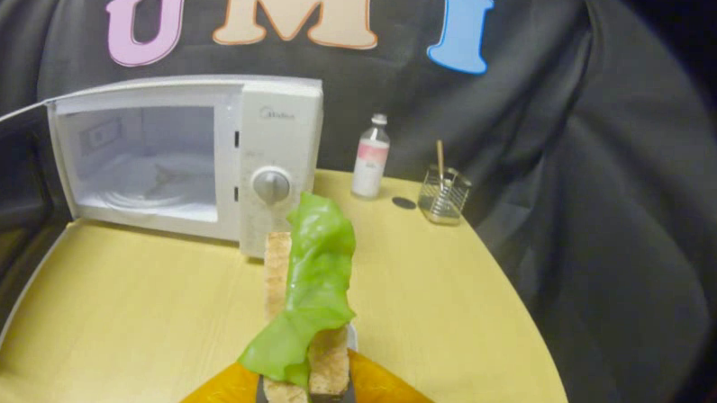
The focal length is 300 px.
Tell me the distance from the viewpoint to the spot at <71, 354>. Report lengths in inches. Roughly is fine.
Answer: ~6 in
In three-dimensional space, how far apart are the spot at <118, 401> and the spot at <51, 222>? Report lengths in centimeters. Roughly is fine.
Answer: ~33 cm
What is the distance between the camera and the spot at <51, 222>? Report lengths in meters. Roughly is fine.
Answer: ~0.25 m
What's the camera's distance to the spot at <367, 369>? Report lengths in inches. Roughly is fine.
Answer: ~4 in
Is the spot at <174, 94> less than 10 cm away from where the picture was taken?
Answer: no
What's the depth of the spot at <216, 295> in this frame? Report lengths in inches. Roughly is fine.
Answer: ~12 in
